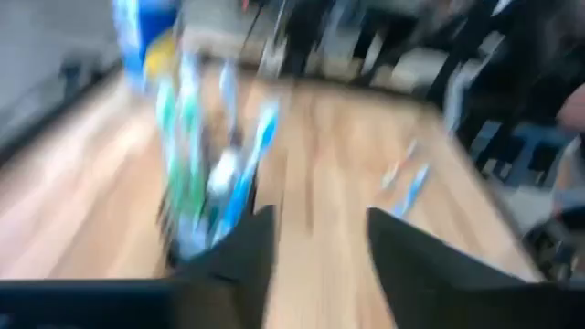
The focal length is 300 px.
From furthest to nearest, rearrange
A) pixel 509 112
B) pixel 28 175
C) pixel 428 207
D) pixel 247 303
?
pixel 509 112
pixel 428 207
pixel 28 175
pixel 247 303

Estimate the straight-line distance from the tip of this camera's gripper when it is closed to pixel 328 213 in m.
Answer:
0.319

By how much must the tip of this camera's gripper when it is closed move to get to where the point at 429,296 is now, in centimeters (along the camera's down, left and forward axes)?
(1.0, -2.0, -4.3)

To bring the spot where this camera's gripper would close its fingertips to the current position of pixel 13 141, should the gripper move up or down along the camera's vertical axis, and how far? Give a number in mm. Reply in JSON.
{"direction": "up", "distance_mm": 54}

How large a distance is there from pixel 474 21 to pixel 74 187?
0.775m

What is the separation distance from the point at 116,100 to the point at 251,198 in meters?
0.330

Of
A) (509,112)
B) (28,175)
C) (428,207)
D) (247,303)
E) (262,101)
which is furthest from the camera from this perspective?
(509,112)

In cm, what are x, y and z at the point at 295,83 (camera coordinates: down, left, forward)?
(-20.0, -0.2, 71.1)

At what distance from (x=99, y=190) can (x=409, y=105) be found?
67.3 centimetres

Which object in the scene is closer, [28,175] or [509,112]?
[28,175]

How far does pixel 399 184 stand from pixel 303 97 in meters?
0.297

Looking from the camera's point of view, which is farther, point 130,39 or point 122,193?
point 130,39

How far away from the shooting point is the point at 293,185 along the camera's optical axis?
45.2 centimetres

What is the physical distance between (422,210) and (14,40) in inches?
116.36

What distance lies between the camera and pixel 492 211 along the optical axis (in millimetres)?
488

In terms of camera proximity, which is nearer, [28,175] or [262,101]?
[28,175]

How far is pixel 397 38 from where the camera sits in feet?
3.411

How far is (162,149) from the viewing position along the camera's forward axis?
1.498 ft

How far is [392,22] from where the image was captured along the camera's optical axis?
1.007 metres

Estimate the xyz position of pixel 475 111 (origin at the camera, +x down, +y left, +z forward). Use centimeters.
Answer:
(-14.4, -46.4, 75.4)

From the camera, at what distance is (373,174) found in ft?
1.665

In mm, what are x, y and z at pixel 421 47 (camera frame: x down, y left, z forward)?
(-268, -285, 661)

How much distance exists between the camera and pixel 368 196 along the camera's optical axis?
18.18 inches

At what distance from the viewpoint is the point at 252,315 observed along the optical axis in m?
0.075

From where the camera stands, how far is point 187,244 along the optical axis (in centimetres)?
27.7

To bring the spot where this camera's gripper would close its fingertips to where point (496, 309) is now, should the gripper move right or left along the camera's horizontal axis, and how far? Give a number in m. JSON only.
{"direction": "right", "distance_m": 0.022}
